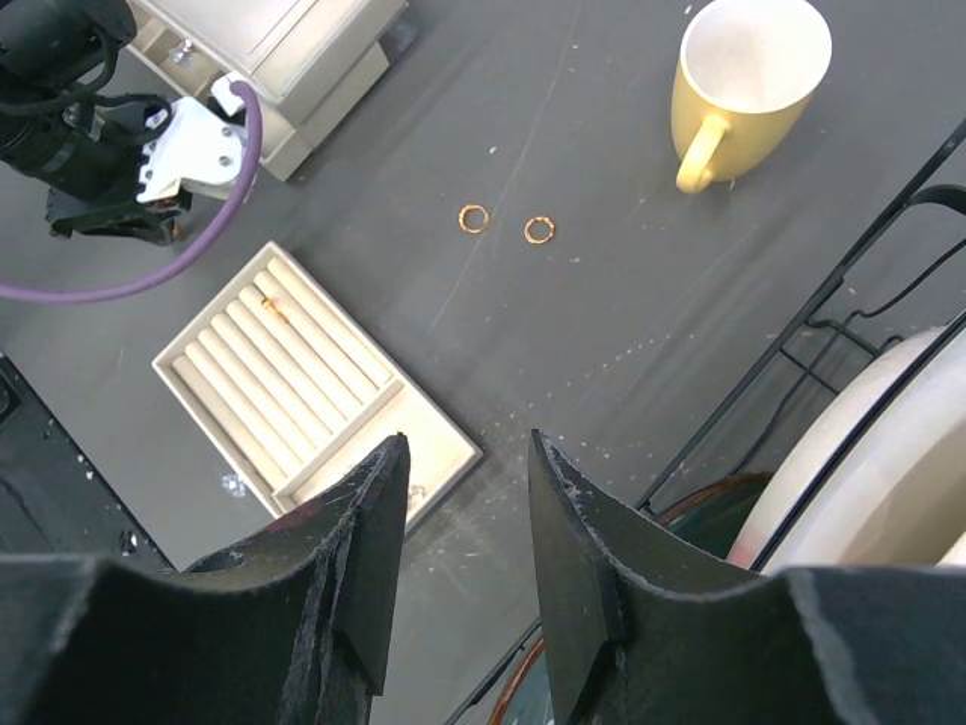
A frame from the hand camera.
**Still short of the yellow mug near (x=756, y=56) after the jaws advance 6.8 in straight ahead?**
Yep.

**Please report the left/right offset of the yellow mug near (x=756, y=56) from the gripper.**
Right 17.6 cm.

